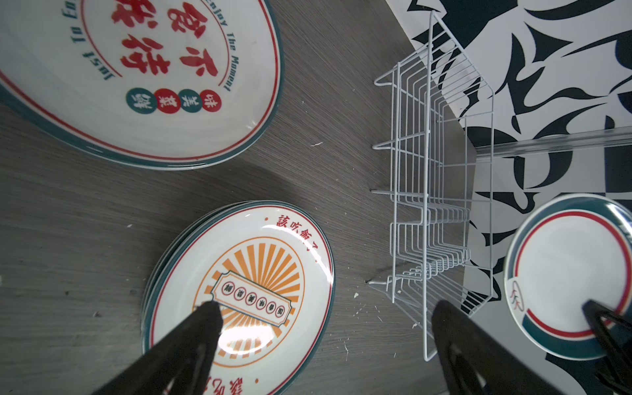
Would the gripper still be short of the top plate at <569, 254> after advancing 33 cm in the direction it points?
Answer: No.
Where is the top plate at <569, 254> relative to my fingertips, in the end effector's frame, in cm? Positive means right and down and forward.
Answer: 30.2, 9.9, 14.4
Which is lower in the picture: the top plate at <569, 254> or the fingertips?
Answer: The fingertips.
